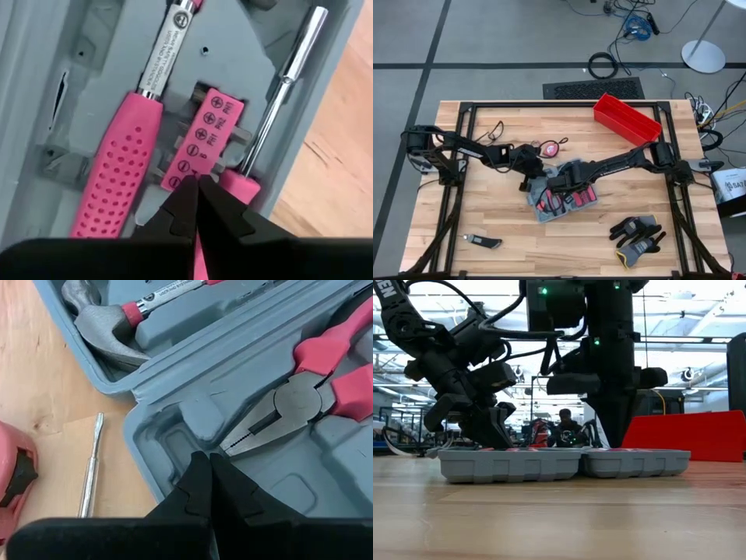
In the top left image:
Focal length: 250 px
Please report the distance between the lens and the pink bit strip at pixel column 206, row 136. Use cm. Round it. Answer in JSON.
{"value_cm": 11}
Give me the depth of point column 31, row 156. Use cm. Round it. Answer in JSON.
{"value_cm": 10}
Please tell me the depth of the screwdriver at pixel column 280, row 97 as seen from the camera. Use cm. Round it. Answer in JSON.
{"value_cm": 12}
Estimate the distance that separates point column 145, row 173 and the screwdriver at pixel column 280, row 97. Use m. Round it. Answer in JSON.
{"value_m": 0.07}
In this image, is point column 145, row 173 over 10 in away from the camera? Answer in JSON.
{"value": false}
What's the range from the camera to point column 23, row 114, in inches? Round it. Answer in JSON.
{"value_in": 4}
